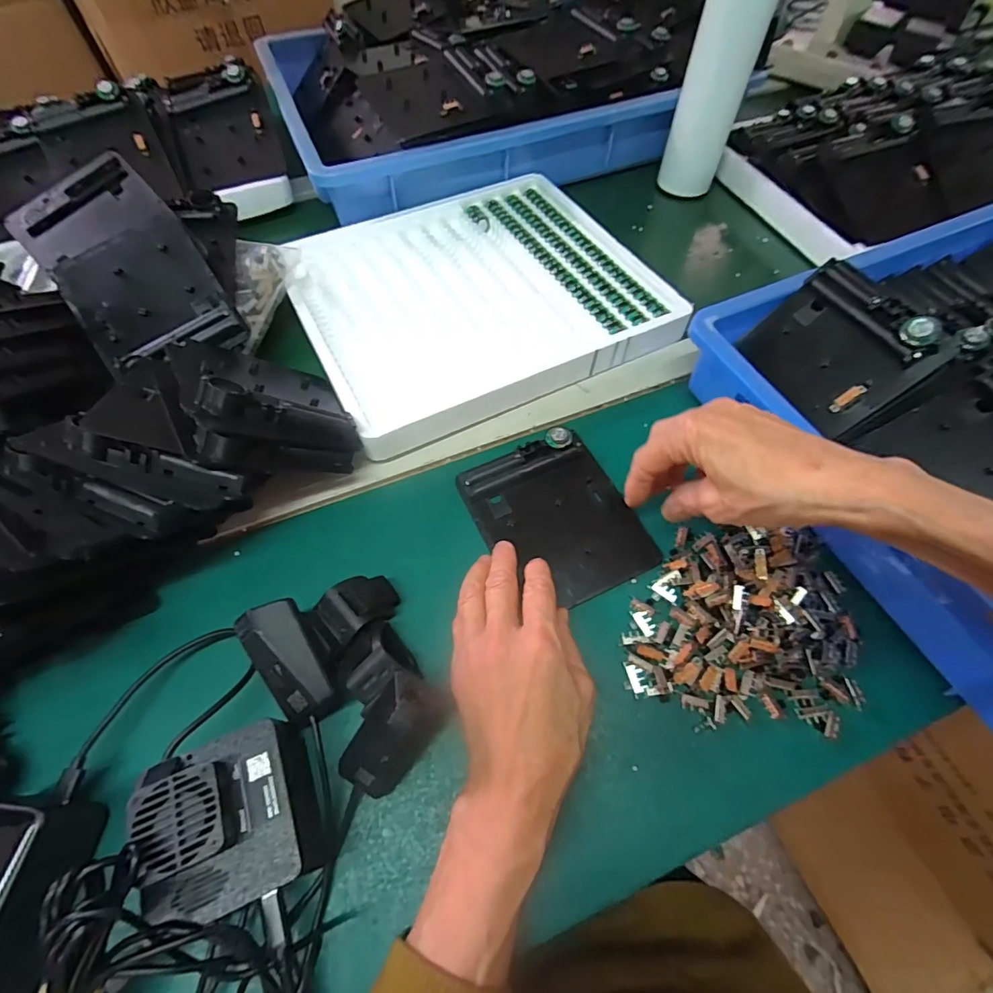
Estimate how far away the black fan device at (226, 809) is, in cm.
25.3
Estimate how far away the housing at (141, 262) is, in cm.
41.6
